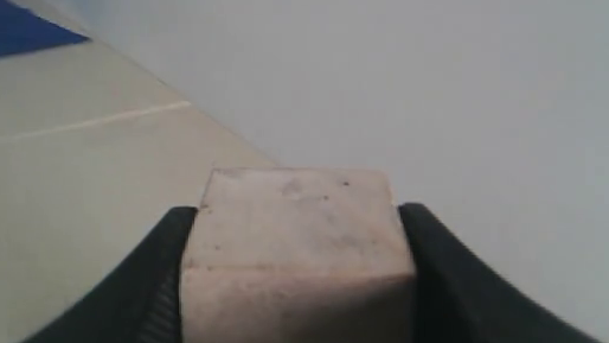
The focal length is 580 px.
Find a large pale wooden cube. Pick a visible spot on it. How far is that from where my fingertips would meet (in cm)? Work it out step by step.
Where the fingertips would meet: at (296, 250), depth ≈ 12.0 cm
Large pale wooden cube: at (297, 278), depth ≈ 8.4 cm
Ahead = object depth − fingertip depth = 8.4 − 12.0 = -3.6 cm
Right of the fingertips ≈ 0.0 cm
Down from the fingertips ≈ -0.6 cm
Total distance = √(ahead² + right² + down²) = √((-3.6)² + 0.0² + (-0.6)²) = 3.6 cm
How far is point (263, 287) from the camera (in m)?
0.086
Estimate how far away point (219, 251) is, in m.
0.092
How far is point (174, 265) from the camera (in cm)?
9.0
